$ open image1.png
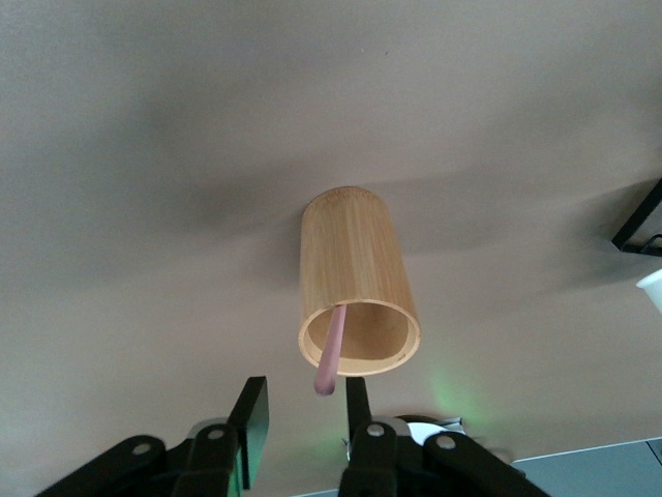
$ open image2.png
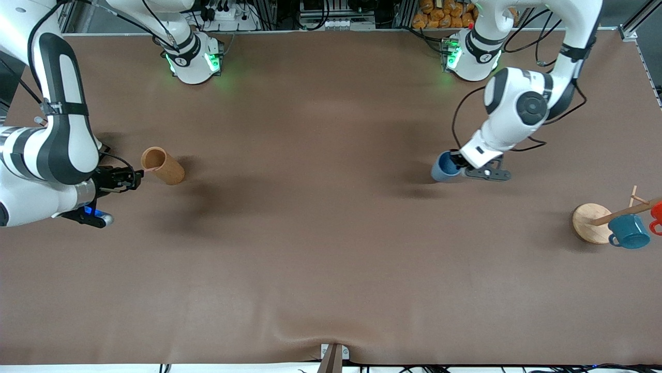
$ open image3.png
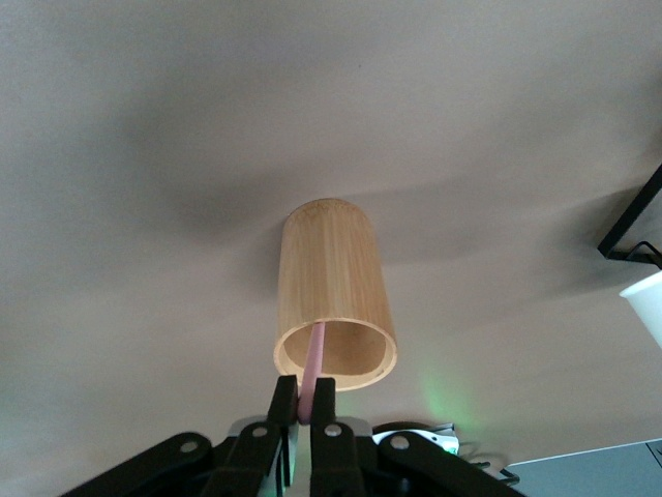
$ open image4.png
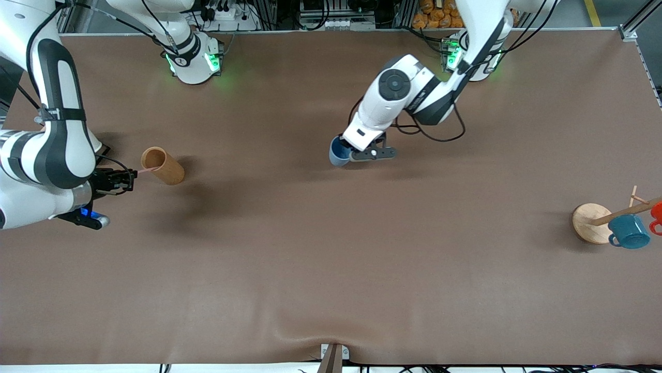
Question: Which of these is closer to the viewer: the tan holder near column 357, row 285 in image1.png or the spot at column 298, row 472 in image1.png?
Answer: the tan holder near column 357, row 285 in image1.png

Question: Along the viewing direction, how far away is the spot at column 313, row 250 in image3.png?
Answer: roughly 28.4 centimeters

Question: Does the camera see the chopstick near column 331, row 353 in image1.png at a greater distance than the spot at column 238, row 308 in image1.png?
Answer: no

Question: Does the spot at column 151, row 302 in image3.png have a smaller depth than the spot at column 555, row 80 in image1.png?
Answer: no

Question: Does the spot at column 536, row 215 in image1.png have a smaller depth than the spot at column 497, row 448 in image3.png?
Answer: yes

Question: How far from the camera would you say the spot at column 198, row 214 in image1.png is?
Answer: roughly 34.1 centimeters

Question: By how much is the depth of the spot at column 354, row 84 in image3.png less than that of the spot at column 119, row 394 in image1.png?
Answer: 24.9 centimeters

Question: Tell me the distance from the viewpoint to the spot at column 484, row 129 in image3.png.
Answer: roughly 29.6 centimeters

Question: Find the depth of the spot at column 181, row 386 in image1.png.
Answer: roughly 51.3 centimeters

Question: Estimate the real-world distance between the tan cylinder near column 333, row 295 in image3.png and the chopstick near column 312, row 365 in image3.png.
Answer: roughly 7.2 centimeters

